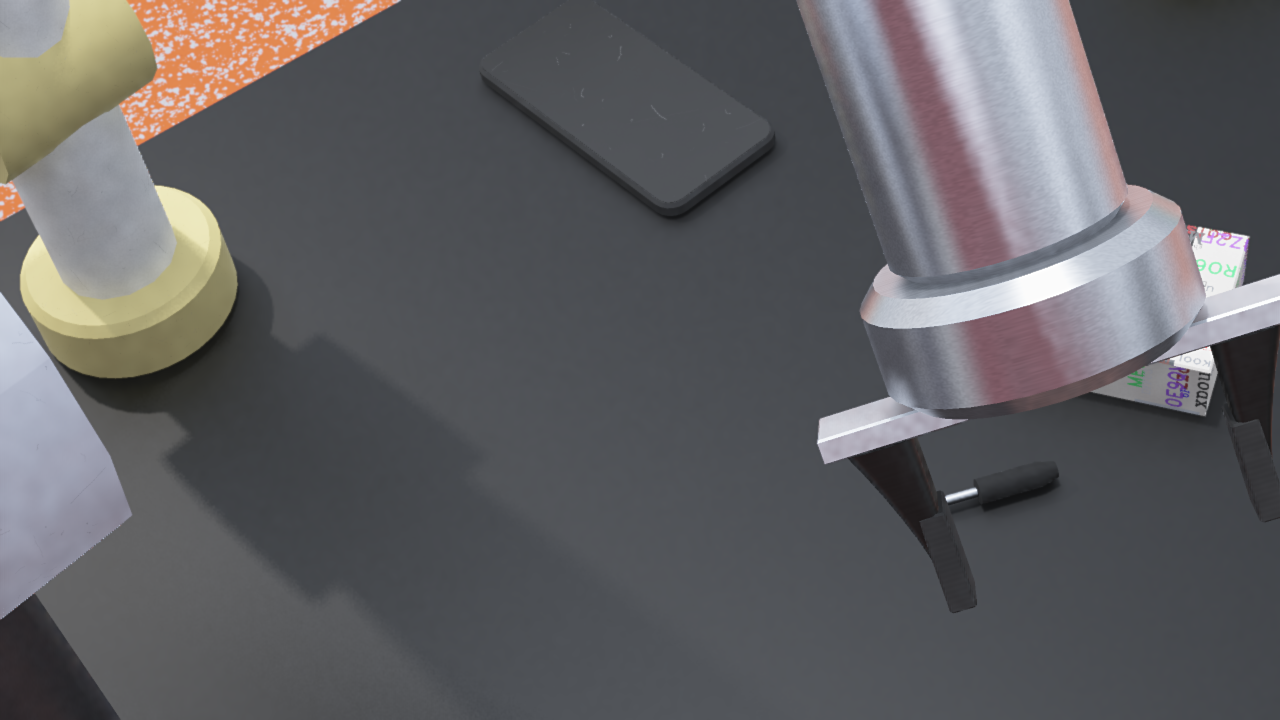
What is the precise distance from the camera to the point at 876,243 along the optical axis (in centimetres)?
94.6

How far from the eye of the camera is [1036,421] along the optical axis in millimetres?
875

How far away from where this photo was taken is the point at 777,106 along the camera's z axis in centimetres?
100.7

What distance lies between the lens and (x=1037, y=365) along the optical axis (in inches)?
17.09

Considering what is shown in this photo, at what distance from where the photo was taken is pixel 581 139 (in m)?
0.998

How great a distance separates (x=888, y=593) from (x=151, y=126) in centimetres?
167.8

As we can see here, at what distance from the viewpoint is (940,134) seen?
43.2cm

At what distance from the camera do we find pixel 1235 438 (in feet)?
1.521

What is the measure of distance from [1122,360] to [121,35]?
0.526 meters

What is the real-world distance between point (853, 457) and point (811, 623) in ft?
1.196

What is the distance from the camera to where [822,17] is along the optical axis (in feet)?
1.437

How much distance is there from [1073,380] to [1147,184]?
537mm

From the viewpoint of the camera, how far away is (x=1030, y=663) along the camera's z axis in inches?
31.70

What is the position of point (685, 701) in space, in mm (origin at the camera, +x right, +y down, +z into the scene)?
(17, 128, 814)

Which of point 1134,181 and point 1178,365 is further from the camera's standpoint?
point 1134,181

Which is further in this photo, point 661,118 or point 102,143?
point 661,118

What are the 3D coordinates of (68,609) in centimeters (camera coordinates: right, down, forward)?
(-23.1, 10.1, 87.6)

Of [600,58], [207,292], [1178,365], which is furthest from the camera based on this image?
[600,58]

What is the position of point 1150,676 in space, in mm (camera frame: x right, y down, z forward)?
(187, 116, 796)

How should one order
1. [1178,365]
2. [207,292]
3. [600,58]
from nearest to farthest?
[1178,365] < [207,292] < [600,58]

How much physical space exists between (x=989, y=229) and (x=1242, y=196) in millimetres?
537

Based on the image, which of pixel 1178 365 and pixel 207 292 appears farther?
pixel 207 292

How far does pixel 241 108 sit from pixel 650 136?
0.208 meters
